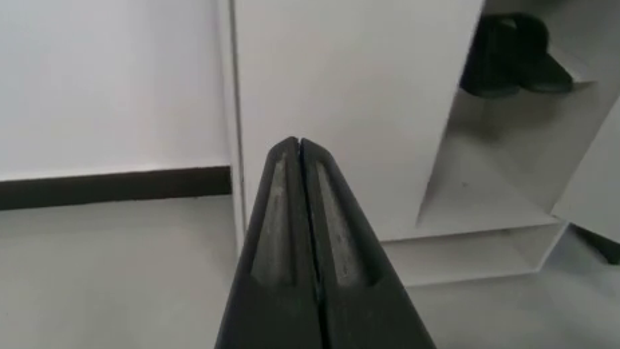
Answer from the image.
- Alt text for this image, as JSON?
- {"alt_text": "A dark gripper pointing toward a white cabinet with an open door and black footwear on a shelf"}
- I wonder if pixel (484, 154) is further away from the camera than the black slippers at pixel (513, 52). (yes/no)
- yes
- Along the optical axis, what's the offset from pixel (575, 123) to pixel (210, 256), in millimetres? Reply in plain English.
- by 94 millimeters
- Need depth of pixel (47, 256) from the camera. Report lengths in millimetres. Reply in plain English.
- Approximately 640 millimeters.
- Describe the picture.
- A dark two-fingered gripper points toward a white cabinet on a grey floor, with an open compartment on the right holding black footwear.
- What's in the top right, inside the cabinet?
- Black footwear
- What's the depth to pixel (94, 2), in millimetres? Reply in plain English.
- It's about 546 millimeters away.
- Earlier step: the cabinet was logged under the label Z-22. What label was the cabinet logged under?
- The cabinet was logged under the label Z-22.
